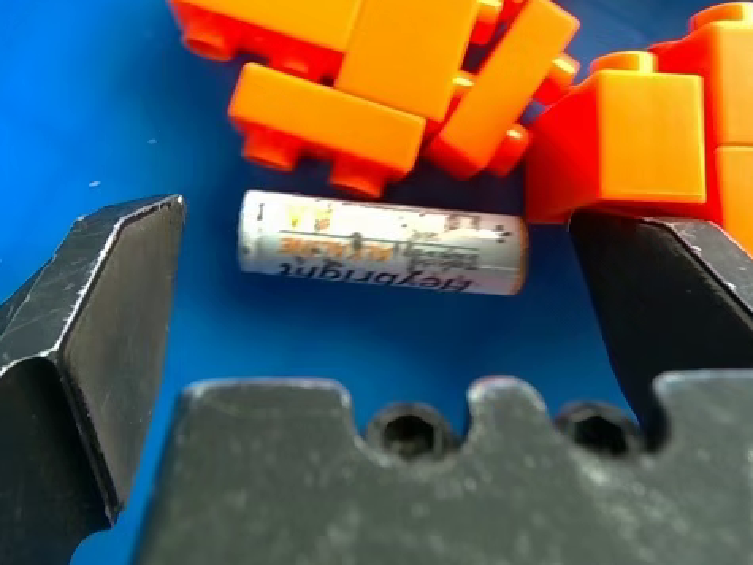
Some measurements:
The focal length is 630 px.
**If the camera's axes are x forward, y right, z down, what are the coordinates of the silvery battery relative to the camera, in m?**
(0.097, -0.006, 0.005)

